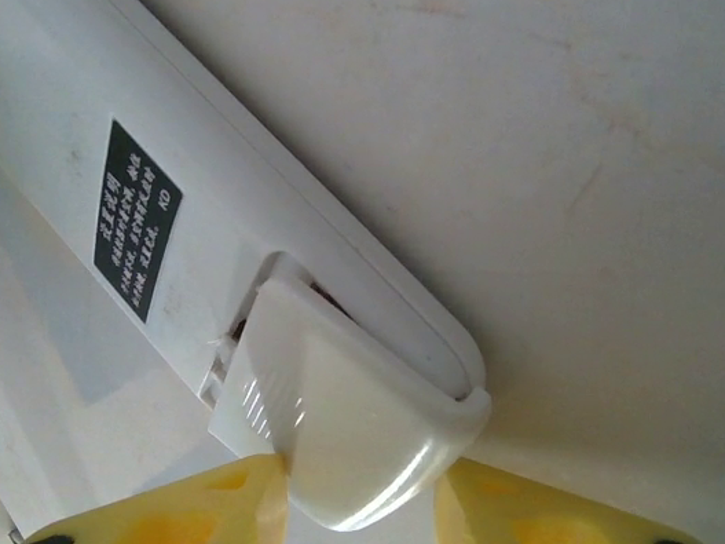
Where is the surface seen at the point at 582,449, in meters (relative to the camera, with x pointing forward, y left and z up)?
(0.076, -0.031, -0.025)

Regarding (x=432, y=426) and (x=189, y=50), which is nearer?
(x=432, y=426)

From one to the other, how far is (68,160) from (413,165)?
0.062 m

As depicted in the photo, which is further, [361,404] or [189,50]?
[189,50]

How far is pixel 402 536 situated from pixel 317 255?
0.233ft

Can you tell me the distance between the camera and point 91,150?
89mm

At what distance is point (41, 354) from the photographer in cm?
22.4

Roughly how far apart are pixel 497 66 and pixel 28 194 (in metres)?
0.099

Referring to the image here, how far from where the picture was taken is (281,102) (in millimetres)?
85

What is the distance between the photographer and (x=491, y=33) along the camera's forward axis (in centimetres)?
6.2

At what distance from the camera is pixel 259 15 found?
82 mm

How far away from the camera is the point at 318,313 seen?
7.2cm

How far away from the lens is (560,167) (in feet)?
0.206

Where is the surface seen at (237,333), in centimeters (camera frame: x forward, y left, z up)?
(8.6, 2.0, -1.0)

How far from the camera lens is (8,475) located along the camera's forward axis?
0.420 metres

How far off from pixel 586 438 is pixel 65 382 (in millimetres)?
211

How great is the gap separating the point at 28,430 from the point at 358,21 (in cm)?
32.6

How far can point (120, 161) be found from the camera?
0.084 metres

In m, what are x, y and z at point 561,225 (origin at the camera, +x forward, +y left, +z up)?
(0.065, -0.024, 0.006)

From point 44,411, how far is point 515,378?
0.858 feet
